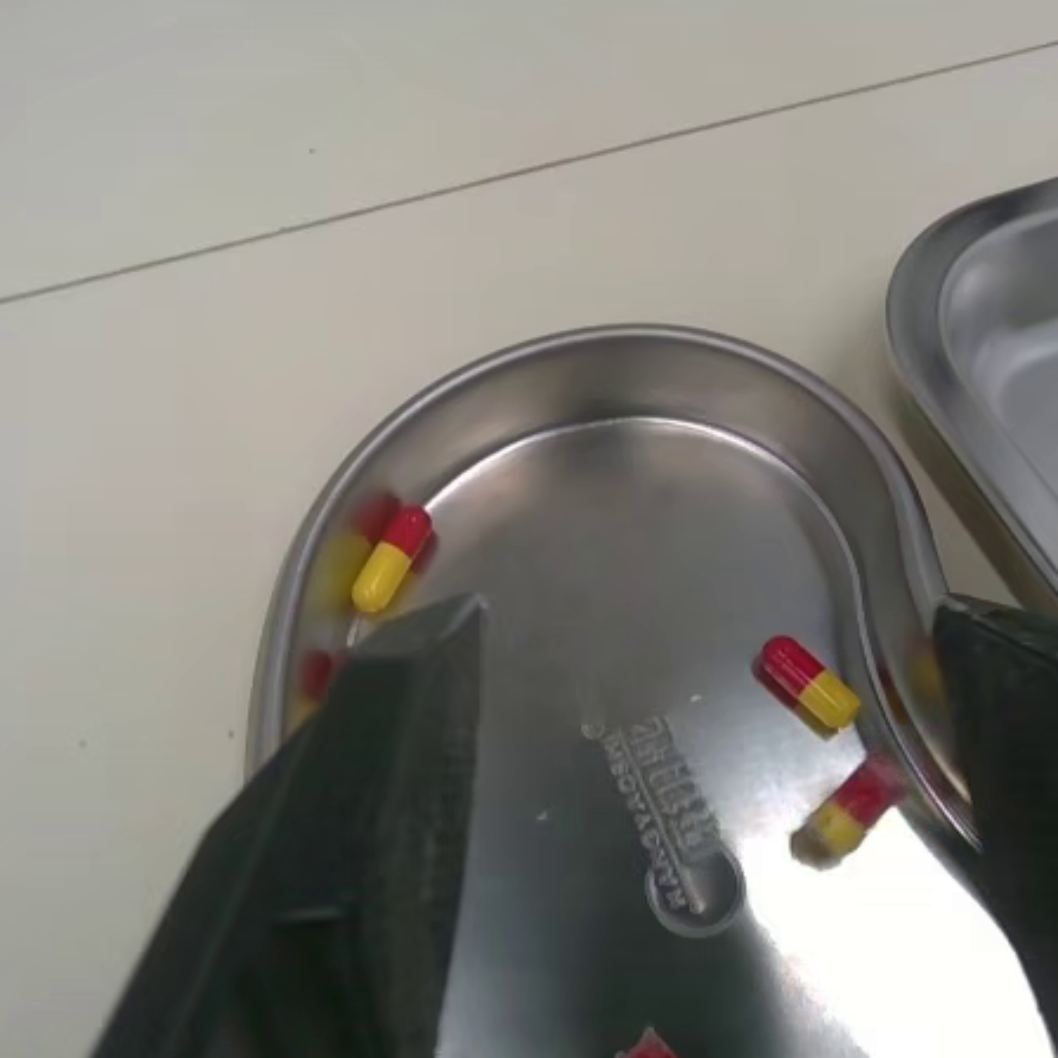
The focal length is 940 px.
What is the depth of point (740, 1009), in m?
0.130
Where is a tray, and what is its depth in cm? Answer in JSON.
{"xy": [660, 499], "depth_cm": 17.3}
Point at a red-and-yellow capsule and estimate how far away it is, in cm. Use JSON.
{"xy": [407, 534], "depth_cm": 16.0}
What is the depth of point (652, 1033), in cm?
12.9
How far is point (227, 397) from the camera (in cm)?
18.4
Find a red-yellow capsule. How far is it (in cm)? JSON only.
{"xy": [853, 808], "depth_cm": 14.4}
